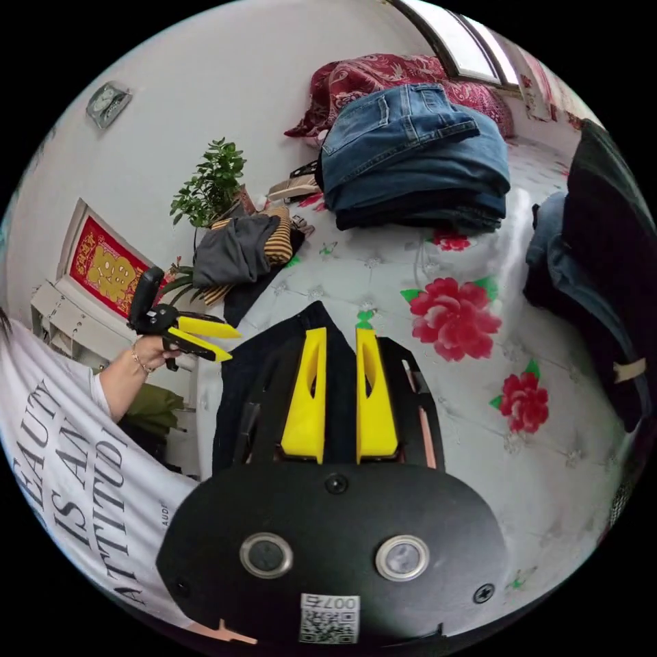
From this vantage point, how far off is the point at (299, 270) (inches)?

Around 19 inches

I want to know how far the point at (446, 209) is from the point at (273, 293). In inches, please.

Around 18 inches

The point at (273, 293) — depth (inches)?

Around 19 inches

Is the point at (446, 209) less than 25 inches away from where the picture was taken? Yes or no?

Yes

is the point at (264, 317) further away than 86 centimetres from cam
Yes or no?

No

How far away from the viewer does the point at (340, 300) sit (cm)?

Around 37 centimetres

